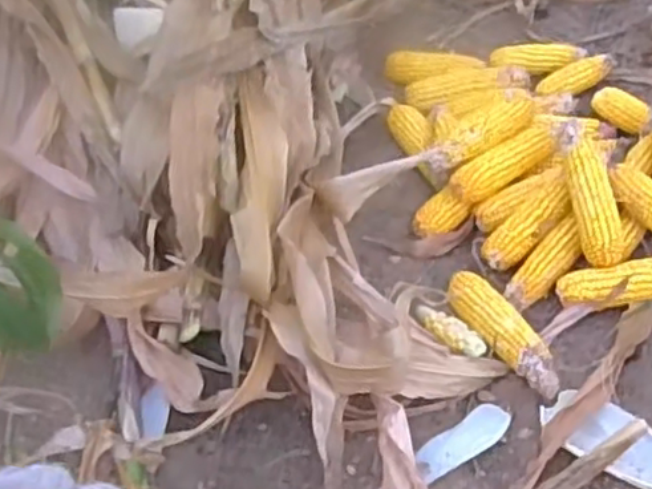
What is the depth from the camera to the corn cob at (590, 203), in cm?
100.7
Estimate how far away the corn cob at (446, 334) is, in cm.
98.7
